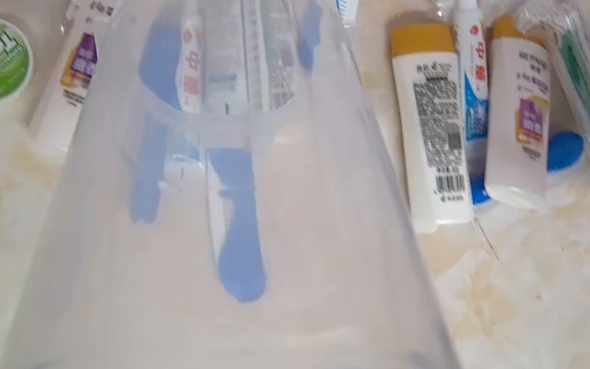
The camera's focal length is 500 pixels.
### Which is closer to the camera if you compare point (48, 5) and point (505, 87)?
A) point (48, 5)
B) point (505, 87)
A) point (48, 5)

### Camera-to-point (437, 178) range?
A) 32.7 cm
B) 62.9 cm
A) 32.7 cm

### Point (489, 364): less than 60 cm from camera?
A) No
B) Yes
B) Yes

### Where along the depth axis is point (448, 108), counting from the camera?
A) 62.3 cm
B) 32.9 cm
B) 32.9 cm

### Checking: how far is point (438, 199) from my camera right now?
A) 66.3 cm
B) 32.7 cm
B) 32.7 cm

### Give me the depth of point (464, 10).
A) 23.2 cm
B) 33.8 cm
C) 11.0 cm
D) 16.0 cm
B) 33.8 cm

